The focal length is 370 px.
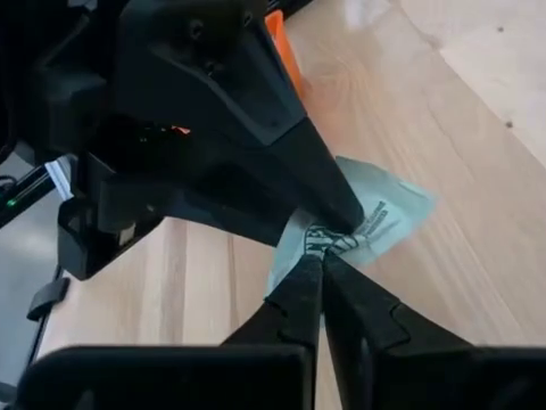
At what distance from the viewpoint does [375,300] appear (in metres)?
0.075

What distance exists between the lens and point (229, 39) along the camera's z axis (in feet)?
0.364

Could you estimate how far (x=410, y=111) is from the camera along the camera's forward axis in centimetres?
24.3

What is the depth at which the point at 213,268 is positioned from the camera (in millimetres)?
268

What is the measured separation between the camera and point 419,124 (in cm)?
23.1

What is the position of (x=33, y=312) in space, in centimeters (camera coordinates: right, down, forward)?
(-24.4, 11.0, 38.0)

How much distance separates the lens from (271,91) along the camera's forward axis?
0.370 feet

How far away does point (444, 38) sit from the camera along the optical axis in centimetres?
26.3

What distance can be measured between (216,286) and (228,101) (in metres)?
0.181

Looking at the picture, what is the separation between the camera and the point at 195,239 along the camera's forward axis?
30.1cm

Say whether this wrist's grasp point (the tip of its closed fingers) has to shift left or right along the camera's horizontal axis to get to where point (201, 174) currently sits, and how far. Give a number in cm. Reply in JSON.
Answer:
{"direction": "left", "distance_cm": 3.8}

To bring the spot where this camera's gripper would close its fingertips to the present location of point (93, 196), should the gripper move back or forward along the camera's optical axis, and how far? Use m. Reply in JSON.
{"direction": "forward", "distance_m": 0.024}

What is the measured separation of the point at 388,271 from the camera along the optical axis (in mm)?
189

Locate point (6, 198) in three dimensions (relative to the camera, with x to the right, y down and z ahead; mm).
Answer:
(-436, -10, 612)

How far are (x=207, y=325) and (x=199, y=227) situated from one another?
3.59 inches

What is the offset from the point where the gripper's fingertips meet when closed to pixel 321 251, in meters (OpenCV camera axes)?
(0.001, -0.006, 0.002)

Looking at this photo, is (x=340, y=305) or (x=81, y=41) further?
(x=81, y=41)

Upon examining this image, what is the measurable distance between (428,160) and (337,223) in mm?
129

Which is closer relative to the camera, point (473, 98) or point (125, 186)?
point (125, 186)

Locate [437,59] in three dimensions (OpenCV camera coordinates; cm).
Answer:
(11.5, -10.1, 25.4)

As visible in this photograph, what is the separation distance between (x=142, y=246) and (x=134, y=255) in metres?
0.011

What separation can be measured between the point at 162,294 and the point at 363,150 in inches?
7.25

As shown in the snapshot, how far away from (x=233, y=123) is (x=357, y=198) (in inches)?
1.76

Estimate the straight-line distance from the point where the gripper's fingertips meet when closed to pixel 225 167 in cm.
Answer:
5.0

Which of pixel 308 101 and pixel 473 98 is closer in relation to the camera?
pixel 473 98

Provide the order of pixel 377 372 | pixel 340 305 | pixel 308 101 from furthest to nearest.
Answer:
pixel 308 101, pixel 340 305, pixel 377 372

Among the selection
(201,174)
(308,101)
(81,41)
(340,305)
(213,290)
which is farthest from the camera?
(308,101)
